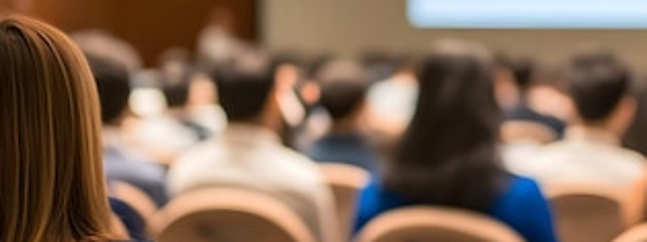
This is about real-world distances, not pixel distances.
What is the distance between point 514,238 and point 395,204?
1.97 ft

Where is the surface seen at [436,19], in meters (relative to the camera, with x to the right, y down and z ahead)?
(1.09, -0.98, 14.44)

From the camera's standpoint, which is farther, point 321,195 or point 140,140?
point 140,140

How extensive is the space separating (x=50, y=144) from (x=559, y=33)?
40.4 feet

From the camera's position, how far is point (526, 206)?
397 cm

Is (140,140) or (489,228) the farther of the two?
(140,140)

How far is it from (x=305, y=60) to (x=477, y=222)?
9784mm

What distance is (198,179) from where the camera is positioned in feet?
15.6

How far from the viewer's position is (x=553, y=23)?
13842 mm

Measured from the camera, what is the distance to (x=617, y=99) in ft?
17.9

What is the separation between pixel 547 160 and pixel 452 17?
9114 millimetres

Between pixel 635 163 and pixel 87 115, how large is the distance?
11.5 feet

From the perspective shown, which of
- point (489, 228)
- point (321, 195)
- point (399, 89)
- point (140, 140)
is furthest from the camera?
point (399, 89)

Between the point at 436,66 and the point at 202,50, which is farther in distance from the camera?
the point at 202,50

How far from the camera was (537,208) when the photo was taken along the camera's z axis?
157 inches

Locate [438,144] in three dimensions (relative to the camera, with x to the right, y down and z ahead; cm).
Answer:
(32, 7, 413)

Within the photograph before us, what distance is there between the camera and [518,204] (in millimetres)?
3976

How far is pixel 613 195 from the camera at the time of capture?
4.36 meters

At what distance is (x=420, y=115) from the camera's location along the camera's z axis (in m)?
4.18

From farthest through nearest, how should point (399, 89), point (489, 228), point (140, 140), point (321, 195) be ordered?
point (399, 89) > point (140, 140) > point (321, 195) > point (489, 228)

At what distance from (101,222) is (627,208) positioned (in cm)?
231

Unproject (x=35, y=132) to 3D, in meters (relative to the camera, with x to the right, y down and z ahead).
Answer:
(-0.38, 0.01, 1.99)

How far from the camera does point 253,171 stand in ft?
15.4
